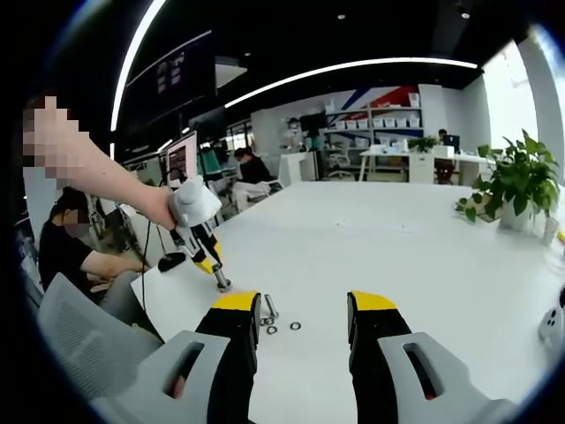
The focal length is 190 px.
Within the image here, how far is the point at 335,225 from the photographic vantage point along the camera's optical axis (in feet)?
2.038

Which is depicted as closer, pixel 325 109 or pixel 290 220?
pixel 290 220

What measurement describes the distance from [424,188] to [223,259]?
1.004 m

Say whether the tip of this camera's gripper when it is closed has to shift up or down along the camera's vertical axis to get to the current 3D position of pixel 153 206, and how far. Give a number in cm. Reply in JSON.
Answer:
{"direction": "up", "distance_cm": 6.3}

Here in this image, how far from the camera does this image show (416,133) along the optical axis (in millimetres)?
4057

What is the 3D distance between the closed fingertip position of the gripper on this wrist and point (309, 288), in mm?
264

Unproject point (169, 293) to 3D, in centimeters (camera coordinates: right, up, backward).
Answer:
(-34.0, -21.9, -37.1)

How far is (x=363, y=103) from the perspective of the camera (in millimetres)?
4712

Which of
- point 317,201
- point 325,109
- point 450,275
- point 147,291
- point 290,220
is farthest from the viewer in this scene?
point 325,109

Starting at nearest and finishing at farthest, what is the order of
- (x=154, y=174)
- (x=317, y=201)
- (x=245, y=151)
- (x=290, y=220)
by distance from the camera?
(x=290, y=220) < (x=317, y=201) < (x=245, y=151) < (x=154, y=174)

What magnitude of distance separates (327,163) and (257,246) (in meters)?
4.462

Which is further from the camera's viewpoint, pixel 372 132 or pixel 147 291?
pixel 372 132

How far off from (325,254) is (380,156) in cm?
483.1

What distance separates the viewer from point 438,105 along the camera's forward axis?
11.215 feet

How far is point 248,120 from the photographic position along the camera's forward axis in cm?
617.4

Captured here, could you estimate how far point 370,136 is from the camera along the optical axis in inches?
190.67

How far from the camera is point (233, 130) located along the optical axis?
6.326 metres

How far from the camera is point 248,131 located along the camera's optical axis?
6.273m

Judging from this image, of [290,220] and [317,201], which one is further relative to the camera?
[317,201]

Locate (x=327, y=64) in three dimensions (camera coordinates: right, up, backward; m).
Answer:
(0.658, 3.239, -3.165)

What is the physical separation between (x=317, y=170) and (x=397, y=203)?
3.825 metres

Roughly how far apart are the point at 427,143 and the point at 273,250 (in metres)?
3.339

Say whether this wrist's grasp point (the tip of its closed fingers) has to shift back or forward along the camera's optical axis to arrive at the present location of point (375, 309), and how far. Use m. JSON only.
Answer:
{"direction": "back", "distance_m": 0.049}

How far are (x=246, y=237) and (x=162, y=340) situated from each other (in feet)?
1.463

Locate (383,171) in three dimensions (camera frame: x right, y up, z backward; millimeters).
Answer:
(2287, 1040, -4509)

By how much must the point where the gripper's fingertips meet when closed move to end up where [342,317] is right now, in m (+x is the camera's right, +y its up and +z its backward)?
(0.069, -0.132, -0.155)

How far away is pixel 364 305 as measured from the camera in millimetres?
84
